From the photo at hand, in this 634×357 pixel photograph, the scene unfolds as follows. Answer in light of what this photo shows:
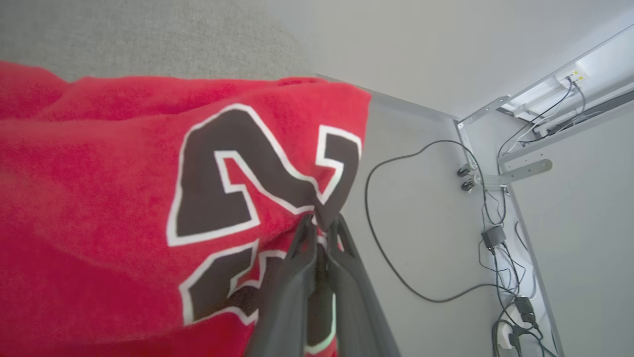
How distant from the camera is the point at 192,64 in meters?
0.23

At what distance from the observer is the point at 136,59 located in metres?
0.20

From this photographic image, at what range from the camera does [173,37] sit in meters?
0.23

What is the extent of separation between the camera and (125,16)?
0.21 m

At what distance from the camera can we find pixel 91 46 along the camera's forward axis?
0.18 meters

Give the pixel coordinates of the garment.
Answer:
(123, 199)

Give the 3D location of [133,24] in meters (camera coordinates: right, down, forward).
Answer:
(-0.163, -0.137, 0.211)

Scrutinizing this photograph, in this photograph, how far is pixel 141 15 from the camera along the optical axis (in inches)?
8.68

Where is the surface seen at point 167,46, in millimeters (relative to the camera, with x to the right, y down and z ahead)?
(-136, -120, 220)

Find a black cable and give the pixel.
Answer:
[373,227]

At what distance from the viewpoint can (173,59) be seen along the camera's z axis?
0.22 m

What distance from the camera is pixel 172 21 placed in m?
0.24
